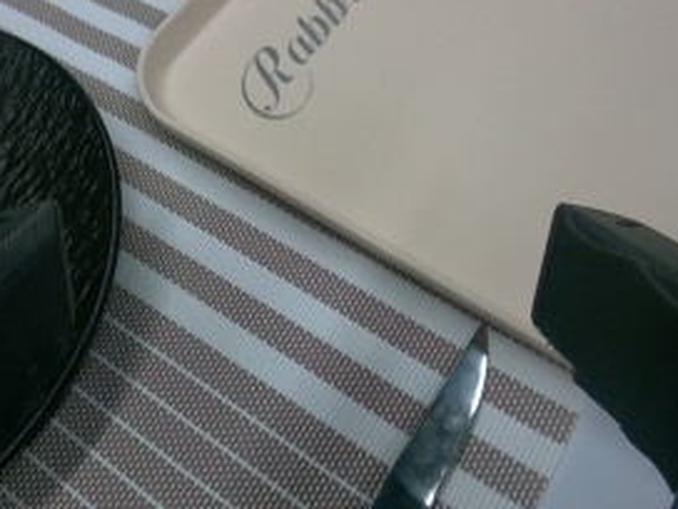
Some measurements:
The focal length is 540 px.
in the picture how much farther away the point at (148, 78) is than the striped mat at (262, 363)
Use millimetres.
30 mm
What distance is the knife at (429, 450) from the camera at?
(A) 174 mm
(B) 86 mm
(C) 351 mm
A
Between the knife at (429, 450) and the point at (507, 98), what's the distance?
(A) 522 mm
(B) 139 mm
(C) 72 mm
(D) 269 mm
B
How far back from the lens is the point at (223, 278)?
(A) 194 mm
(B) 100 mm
A
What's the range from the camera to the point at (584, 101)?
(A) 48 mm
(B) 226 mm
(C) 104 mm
B
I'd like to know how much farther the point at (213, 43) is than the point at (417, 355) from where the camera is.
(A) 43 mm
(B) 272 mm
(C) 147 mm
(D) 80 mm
A
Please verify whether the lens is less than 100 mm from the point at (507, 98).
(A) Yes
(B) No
B
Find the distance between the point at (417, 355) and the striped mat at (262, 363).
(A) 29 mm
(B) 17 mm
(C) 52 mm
C
